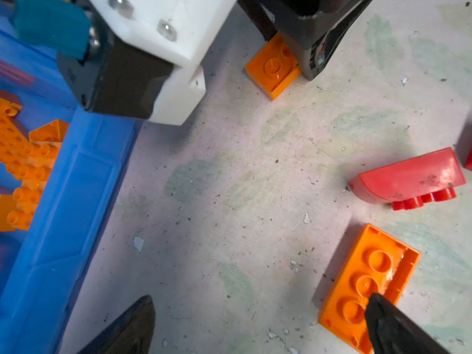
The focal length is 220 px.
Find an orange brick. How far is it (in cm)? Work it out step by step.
Pixel: (272, 70)
Opposite edges: (259, 51), (291, 82)
Span in the image = sqrt((291 - 259)^2 + (82 - 51)^2) = 45 px
Physical span: about 3.0 cm
Depth = focal length * physical span / span in the image = 220 * 3.0 / 45 = 14.7 cm
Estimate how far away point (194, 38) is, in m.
0.069
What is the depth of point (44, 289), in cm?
13.8
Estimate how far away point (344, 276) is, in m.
0.132
